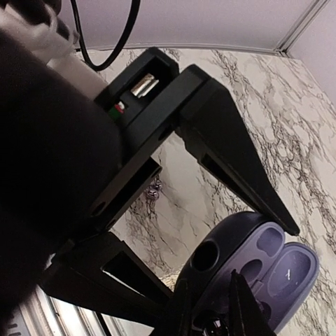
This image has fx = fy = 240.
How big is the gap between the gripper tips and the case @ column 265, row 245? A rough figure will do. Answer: Around 3 cm
